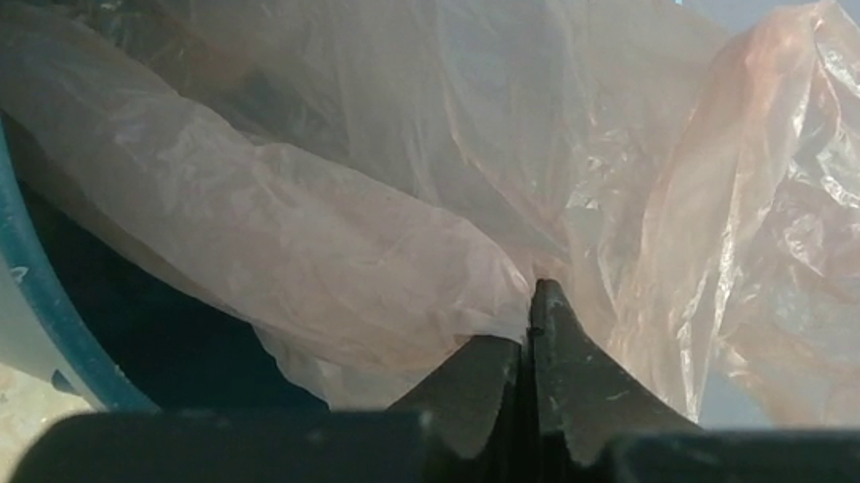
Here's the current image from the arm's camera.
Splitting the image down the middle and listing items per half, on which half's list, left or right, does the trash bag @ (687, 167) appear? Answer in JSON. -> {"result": "right"}
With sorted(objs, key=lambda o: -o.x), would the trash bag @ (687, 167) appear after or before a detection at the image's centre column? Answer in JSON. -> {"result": "before"}
